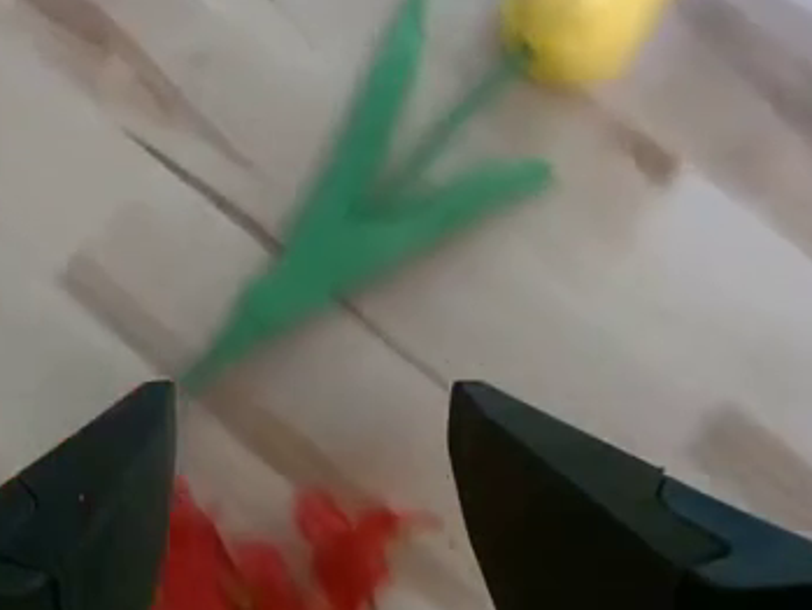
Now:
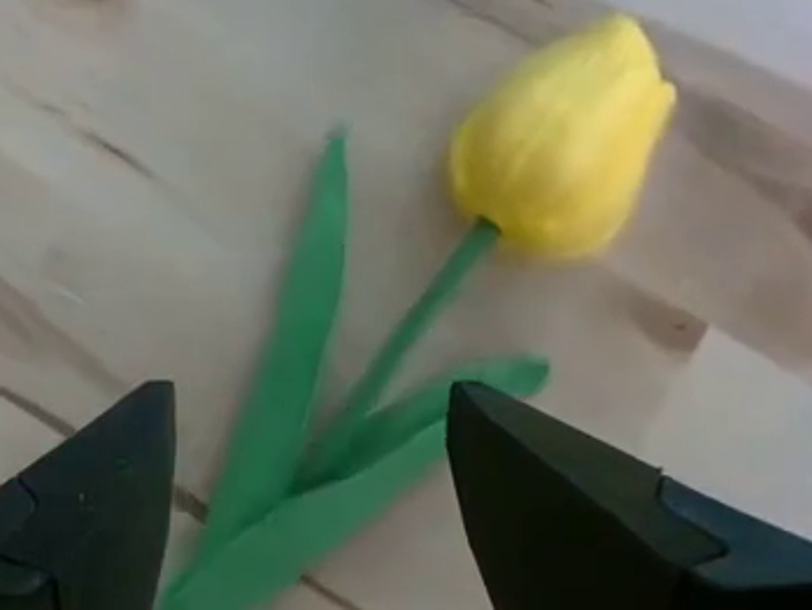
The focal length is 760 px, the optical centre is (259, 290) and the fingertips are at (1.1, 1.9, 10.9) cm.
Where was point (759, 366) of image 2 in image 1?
[721, 200]
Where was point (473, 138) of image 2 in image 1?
out of view
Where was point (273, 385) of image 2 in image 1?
[347, 153]
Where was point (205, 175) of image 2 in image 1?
[317, 5]
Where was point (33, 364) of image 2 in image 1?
[171, 130]
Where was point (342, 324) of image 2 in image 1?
[405, 117]
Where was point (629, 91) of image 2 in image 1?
out of view
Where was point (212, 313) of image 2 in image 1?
[309, 104]
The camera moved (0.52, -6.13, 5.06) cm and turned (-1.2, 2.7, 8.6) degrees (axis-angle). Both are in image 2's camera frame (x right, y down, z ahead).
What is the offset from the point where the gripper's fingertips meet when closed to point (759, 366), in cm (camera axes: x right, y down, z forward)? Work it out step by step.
In image 1: (721, 200)
Lens distortion: small
Without the rotation = (721, 200) rotated by (1.2, -2.7, -8.6) degrees = (656, 122)
Parallax in y = 122 - 366 = -244 px
Pixels from centre = 122 - 290 = -168 px
Depth = (focal length * move down - pixels from centre * move ahead) / parallax = (760 * (-6.13) - (-168) * 5.06) / (-244) = (-4658.8 - (-850.08)) / (-244) = -3808.72 / (-244) = 15.6 cm
Right of the camera = (x - centre x) * depth / focal length = (759 - 259) * 15.6 / 760 = 10.3 cm
Down from the camera = (y - centre y) * depth / focal length = (366 - 290) * 15.6 / 760 = 1.6 cm
Offset = (right, down, depth) - fingertips = (10.3, 1.6, 15.6) - (1.1, 1.9, 10.9) = (9.2, -0.3, 4.7) cm
Is that point where the fingertips would close? no
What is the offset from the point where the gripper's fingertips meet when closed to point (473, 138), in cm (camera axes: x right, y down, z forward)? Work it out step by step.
In image 1: out of view, so can't triangulate
Depth ≈ 14.2 cm
Right of the camera = (x - centre x) * depth / focal length = (473 - 259) * 14.2 / 760 = 4.0 cm
Down from the camera = (y - centre y) * depth / focal length = (138 - 290) * 14.2 / 760 = -2.8 cm
Offset = (right, down, depth) - fingertips = (4.0, -2.8, 14.2) - (1.1, 1.9, 10.9) = (2.9, -4.7, 3.3) cm
Is that point where the fingertips would close? no
